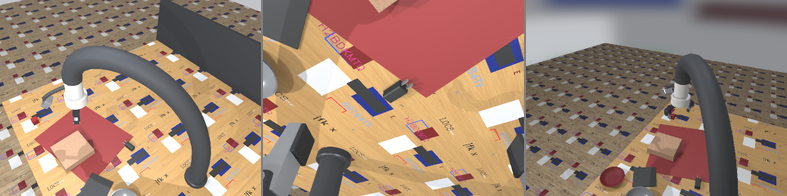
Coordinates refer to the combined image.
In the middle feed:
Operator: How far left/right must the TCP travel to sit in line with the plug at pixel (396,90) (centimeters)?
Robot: 2.7 centimeters left, approximately.
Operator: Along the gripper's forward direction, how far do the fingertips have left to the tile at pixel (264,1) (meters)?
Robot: Approximately 0.230 meters.
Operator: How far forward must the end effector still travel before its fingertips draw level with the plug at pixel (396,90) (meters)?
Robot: 0.211 meters along the approach axis.
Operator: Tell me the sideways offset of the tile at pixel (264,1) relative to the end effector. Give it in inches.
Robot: Should be 8.0 inches left.
